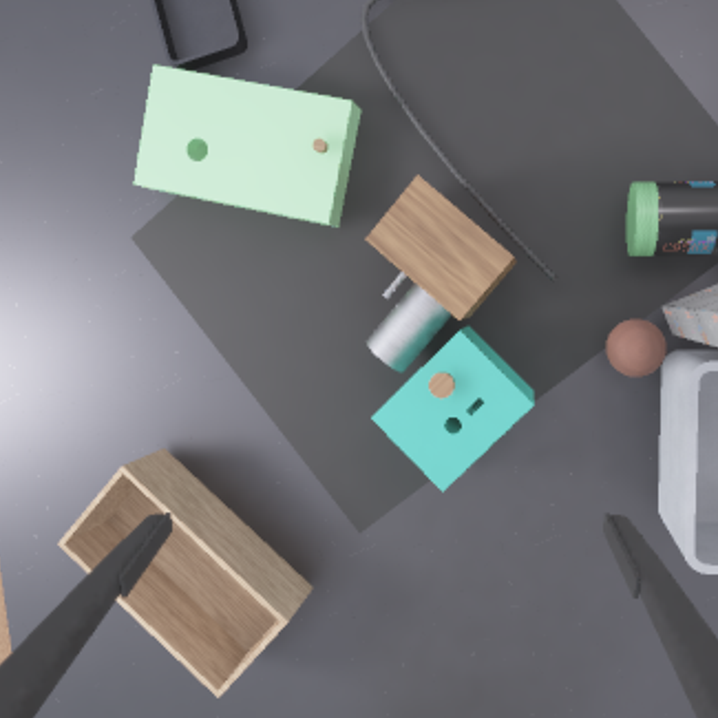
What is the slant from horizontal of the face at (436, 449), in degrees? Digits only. 0
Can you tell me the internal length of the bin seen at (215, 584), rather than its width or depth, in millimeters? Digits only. 169
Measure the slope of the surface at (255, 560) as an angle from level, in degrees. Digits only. 90
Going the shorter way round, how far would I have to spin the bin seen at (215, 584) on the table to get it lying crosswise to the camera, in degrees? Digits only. 41
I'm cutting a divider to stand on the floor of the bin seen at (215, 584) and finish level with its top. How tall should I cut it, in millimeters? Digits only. 61
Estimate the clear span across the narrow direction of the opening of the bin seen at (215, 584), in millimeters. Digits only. 79
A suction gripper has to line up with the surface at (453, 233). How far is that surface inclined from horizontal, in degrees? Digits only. 0
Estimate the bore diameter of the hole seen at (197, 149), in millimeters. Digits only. 18
